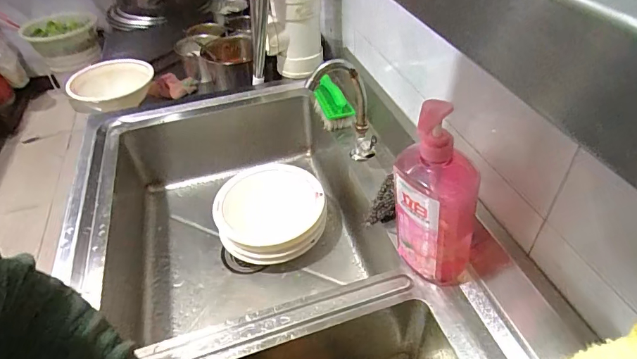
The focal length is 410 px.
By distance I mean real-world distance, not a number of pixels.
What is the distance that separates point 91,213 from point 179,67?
0.64m

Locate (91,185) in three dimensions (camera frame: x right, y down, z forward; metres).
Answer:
(-0.401, 0.010, 0.736)

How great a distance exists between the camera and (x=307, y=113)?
936 millimetres

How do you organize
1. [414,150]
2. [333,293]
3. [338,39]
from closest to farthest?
[414,150] < [333,293] < [338,39]

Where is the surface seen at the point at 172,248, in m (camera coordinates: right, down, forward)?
(-0.294, 0.140, 0.844)

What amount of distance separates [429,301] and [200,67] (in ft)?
2.90

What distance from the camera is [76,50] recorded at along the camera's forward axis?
221.8 cm

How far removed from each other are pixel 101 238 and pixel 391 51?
0.70 m

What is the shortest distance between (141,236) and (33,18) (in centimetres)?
219.1

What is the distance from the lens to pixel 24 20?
7.569ft

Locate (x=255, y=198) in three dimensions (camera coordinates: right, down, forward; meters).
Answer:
(-0.127, 0.037, 0.830)

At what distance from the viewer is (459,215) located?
483mm

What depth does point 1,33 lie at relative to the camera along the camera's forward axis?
226.9 cm

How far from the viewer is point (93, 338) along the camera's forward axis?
0.36 meters

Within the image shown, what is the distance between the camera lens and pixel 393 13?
0.78 m

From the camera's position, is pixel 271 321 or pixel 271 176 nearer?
pixel 271 321

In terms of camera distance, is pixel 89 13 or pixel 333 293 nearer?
pixel 333 293

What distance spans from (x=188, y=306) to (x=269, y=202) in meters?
0.24

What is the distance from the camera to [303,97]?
3.024 feet

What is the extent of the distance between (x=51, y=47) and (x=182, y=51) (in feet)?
5.19

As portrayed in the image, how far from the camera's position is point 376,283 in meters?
0.56

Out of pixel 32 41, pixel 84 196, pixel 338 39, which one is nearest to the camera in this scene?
pixel 84 196

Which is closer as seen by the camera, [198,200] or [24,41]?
[198,200]
